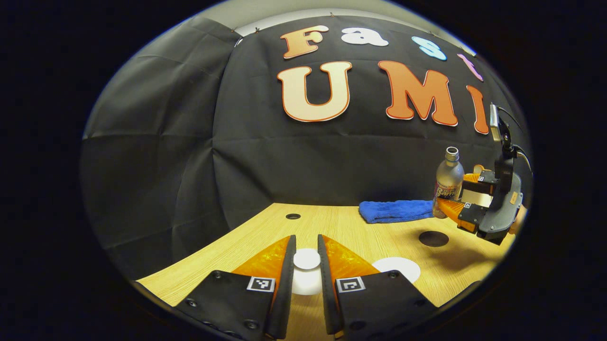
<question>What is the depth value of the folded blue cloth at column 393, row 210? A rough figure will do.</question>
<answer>Around 46 centimetres.</answer>
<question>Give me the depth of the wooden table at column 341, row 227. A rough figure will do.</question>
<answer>The wooden table at column 341, row 227 sits about 45 centimetres away.</answer>
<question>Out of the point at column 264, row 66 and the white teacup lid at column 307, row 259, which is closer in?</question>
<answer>The nearer one is the white teacup lid at column 307, row 259.</answer>
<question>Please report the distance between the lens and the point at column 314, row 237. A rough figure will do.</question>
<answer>About 40 centimetres.</answer>
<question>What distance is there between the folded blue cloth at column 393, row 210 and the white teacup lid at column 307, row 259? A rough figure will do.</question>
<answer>Roughly 48 centimetres in a straight line.</answer>
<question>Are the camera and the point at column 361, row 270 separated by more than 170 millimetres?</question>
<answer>no</answer>
